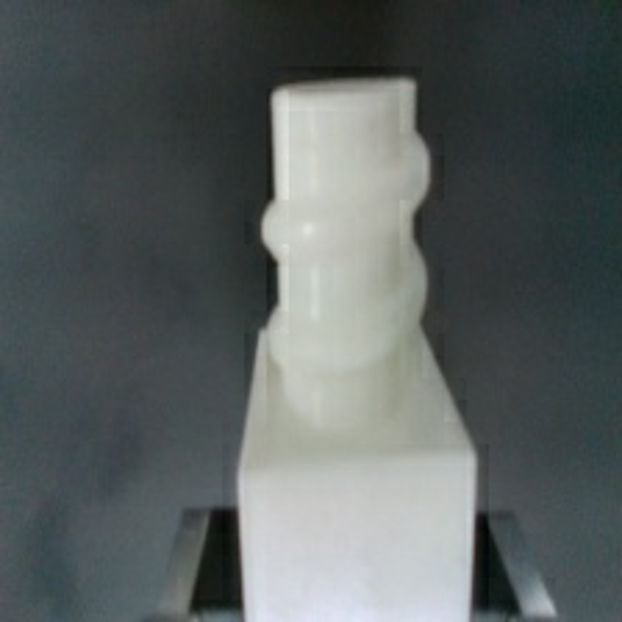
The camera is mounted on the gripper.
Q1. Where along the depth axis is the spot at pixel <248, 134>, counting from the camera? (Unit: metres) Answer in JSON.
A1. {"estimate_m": 0.120}

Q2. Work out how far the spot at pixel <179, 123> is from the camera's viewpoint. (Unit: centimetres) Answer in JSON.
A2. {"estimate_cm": 11.8}

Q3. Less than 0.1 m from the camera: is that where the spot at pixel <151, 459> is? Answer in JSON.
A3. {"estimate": false}

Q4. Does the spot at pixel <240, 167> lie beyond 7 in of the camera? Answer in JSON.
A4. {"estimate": false}

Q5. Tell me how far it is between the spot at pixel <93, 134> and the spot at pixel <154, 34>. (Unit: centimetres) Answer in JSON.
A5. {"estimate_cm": 2.2}

